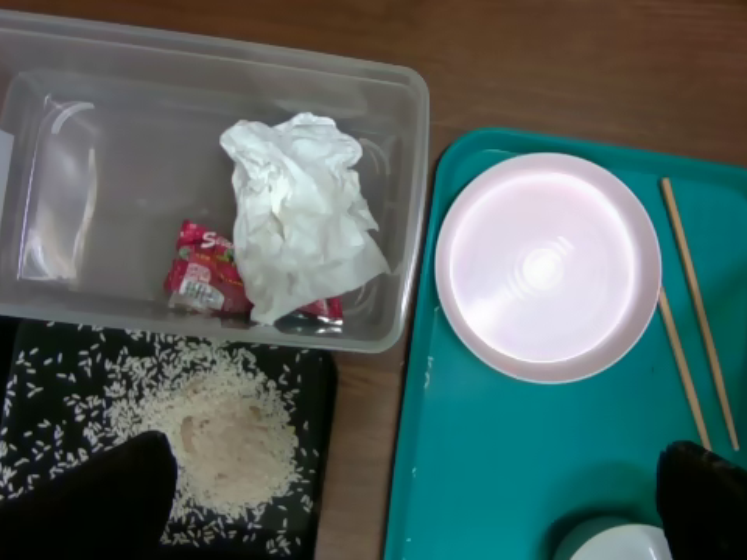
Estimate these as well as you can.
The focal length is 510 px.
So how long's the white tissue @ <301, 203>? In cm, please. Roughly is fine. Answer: close to 14 cm
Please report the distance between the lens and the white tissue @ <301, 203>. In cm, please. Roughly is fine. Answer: It's roughly 37 cm from the lens.
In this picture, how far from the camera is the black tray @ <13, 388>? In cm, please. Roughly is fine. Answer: 39 cm from the camera.
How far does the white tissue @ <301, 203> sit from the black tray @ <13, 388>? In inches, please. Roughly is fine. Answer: Somewhere around 11 in.
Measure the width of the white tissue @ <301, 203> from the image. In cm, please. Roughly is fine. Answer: 10 cm or so.
